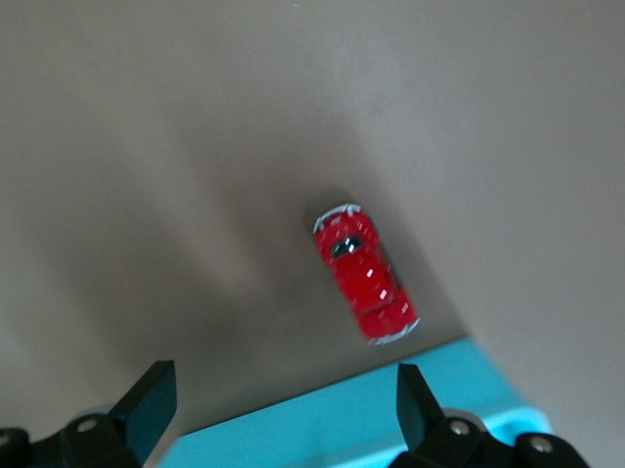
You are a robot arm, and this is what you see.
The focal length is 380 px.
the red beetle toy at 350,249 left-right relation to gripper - right
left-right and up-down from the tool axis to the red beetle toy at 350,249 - 3.7 cm right, then 3.8 cm up
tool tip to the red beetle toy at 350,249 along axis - 11.0 cm
